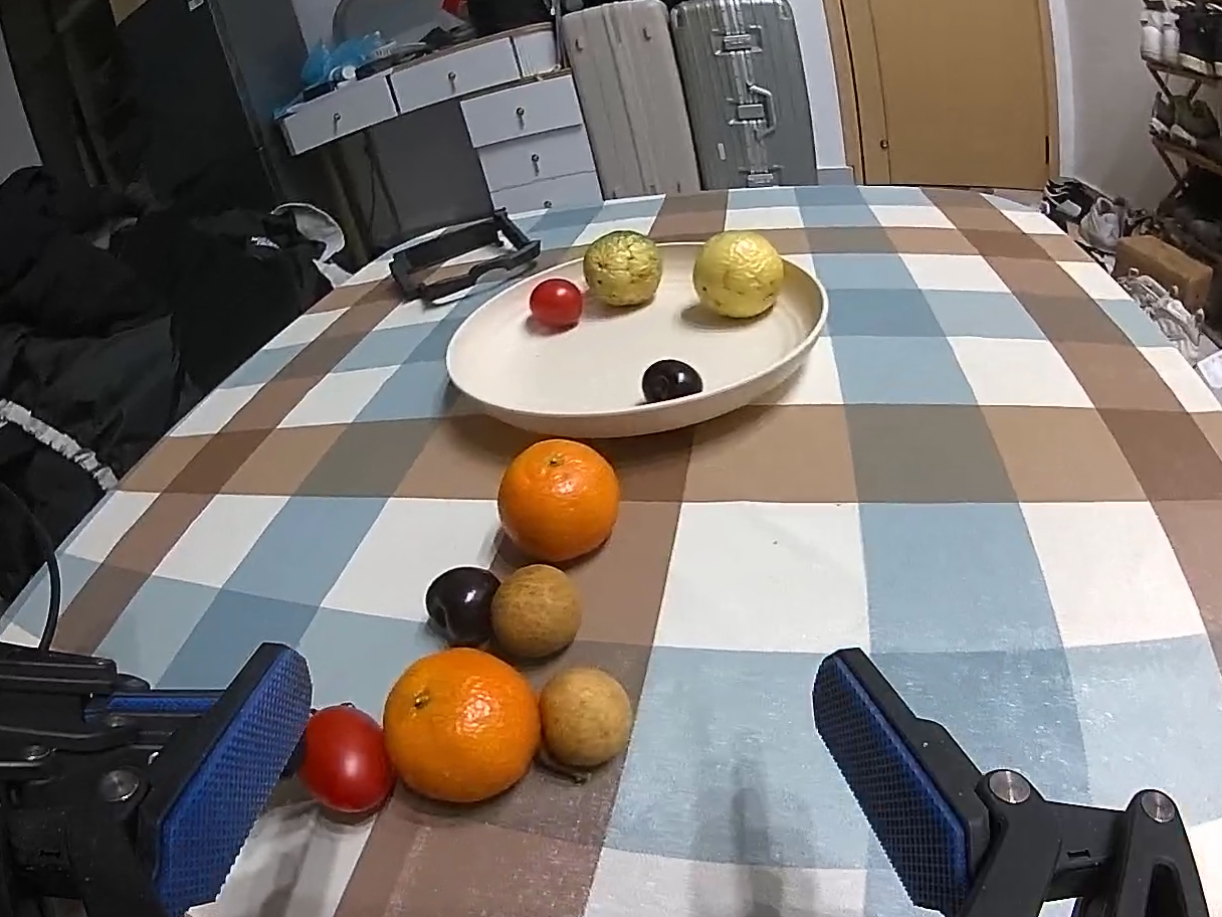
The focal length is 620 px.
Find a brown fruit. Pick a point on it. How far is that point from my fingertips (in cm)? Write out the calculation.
Where the fingertips would meet: pixel (565, 655), depth ~ 12.9 cm
Brown fruit: pixel (535, 610), depth ~ 18.1 cm
Forward = object depth - fingertip depth = 18.1 - 12.9 = 5.2 cm
Right of the fingertips ~ -0.9 cm
Down from the fingertips ~ 0.1 cm
Distance = sqrt(forward**2 + right**2 + down**2) = sqrt(5.2**2 + (-0.9)**2 + 0.1**2) = 5.3 cm
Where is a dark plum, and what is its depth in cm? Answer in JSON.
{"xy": [670, 381], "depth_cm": 26.4}
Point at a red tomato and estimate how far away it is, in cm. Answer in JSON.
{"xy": [344, 758], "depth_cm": 15.1}
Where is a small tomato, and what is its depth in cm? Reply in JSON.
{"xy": [555, 301], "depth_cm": 36.2}
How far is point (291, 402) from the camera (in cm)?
41.0
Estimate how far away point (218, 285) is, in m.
0.815
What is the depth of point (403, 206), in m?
2.495
